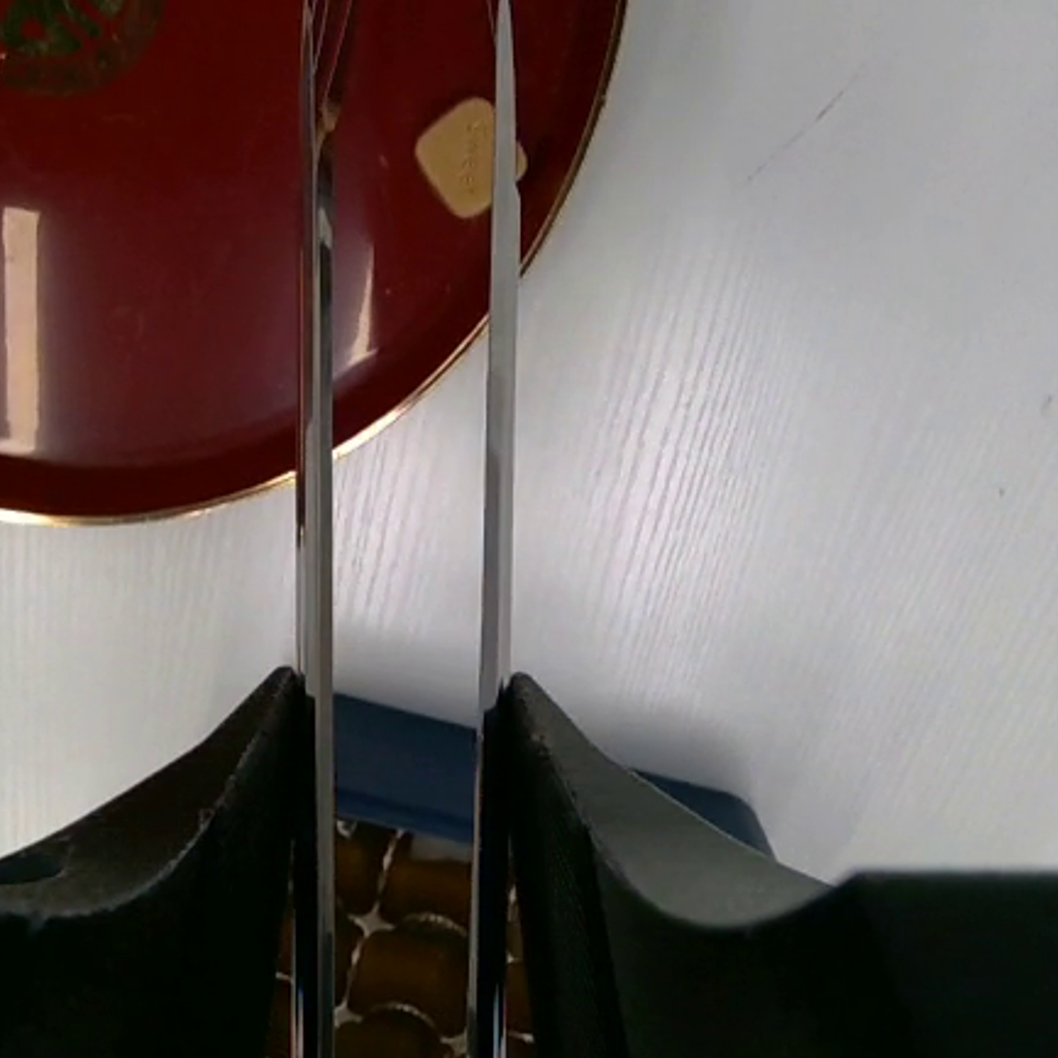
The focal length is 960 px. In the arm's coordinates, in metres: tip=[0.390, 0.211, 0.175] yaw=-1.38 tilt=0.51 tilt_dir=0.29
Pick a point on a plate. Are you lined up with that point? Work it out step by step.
Plate: pixel (10, 299)
Where the gripper would land: (438, 442)
Gap right in the picture ≈ -0.125 m
Gap up in the picture ≈ 0.043 m
Picture right, in the arm's axes = (cos(yaw), sin(yaw)) = (cos(-1.38), sin(-1.38)) = (0.190, -0.982)
Picture up, in the arm's axes = (-sin(yaw), cos(yaw)) = (0.982, 0.190)
Move = gap right × picture right + gap up × picture up = -0.125 × (0.190, -0.982) + 0.043 × (0.982, 0.190) = (0.018, 0.131) m
Goal = tip + move = (0.390, 0.211) + (0.018, 0.131) = (0.408, 0.342) m
Distance to move = √(0.018² + 0.131²) = 0.132 m
Lined up (within 0.02 m)? 0.132 ≥ 0.02, so no
